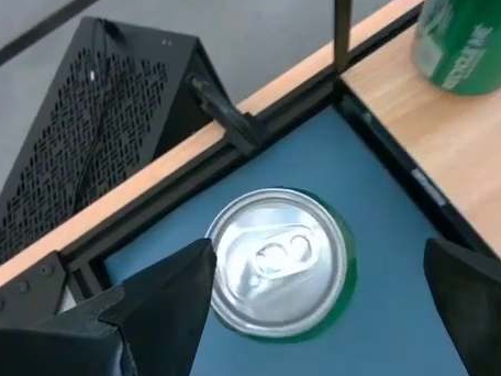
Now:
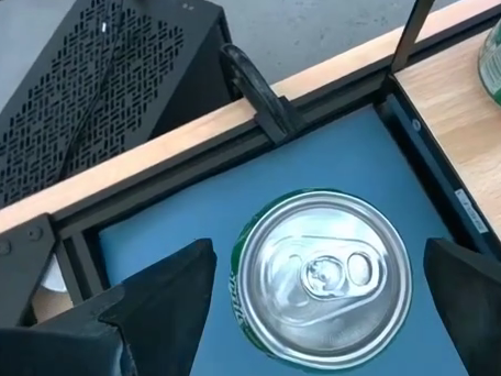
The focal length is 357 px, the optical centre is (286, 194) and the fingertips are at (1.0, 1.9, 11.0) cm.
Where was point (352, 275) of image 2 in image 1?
[295, 254]
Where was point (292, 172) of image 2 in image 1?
[268, 178]
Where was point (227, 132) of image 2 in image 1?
[203, 153]
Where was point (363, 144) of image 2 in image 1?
[330, 142]
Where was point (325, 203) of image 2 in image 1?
[267, 199]
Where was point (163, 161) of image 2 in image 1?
[149, 188]
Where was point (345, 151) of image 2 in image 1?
[315, 151]
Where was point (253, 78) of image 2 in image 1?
[217, 101]
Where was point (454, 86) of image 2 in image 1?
[395, 77]
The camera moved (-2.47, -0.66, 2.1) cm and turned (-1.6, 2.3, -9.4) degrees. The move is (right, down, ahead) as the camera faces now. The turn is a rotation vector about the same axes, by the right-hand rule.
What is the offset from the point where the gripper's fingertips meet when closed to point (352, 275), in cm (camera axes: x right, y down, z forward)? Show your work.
Same point in image 1: (295, 254)
Lens distortion: small
Without the rotation = (295, 254) rotated by (1.6, -2.3, 9.4) degrees = (272, 243)
Parallax in x = 272 − 352 = -80 px
Pixels from centre = 272 − 286 = -14 px
Depth = (focal length × move right − pixels from centre × move ahead) / parallax = (357 × (-2.47) − (-14) × 2.1) / (-80) = (-881.79 − (-29.4)) / (-80) = -852.39 / (-80) = 10.7 cm
Right of the camera = (x − centre x) × depth / focal length = (352 − 286) × 10.7 / 357 = 2.0 cm
Down from the camera = (y − centre y) × depth / focal length = (275 − 194) × 10.7 / 357 = 2.4 cm
From the fingertips = (right, down, depth) − fingertips = (2.0, 2.4, 10.7) − (1.0, 1.9, 11.0) = (1.0, 0.5, -0.3) cm
Would closing now pinch that exact spot? yes
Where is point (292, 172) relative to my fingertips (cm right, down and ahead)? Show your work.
Same point in image 1: (268, 178)
Lens distortion: small
Without the rotation = (268, 178) rotated by (1.6, -2.3, 9.4) degrees = (257, 164)
Parallax in x = 257 − 292 = -35 px
Pixels from centre = 257 − 286 = -29 px
Depth = (focal length × move right − pixels from centre × move ahead) / parallax = (357 × (-2.47) − (-29) × 2.1) / (-35) = (-881.79 − (-60.9)) / (-35) = -820.89 / (-35) = 23.5 cm
Right of the camera = (x − centre x) × depth / focal length = (292 − 286) × 23.5 / 357 = 0.4 cm
Down from the camera = (y − centre y) × depth / focal length = (172 − 194) × 23.5 / 357 = -1.4 cm
From the fingertips = (right, down, depth) − fingertips = (0.4, -1.4, 23.5) − (1.0, 1.9, 11.0) = (-0.6, -3.3, 12.5) cm
Would closing now pinch that exact spot? no
